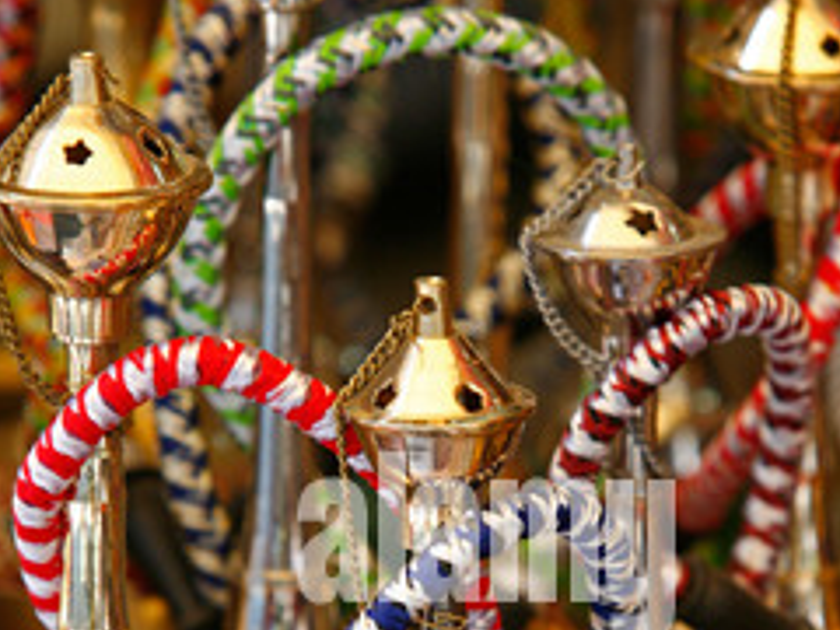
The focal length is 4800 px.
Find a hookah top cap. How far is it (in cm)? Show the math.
Location: (89, 190)
Endpoints: (89, 295), (92, 54)
Apparent span = √((92 − 89)² + (295 − 54)²) = 241 px
Physical span ≈ 6.5 cm
Depth = focal length × physical span / apparent span = 4800 × 6.5 / 241 = 129.5 cm
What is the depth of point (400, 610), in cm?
128.7
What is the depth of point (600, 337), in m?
1.367
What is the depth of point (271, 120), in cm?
140.2
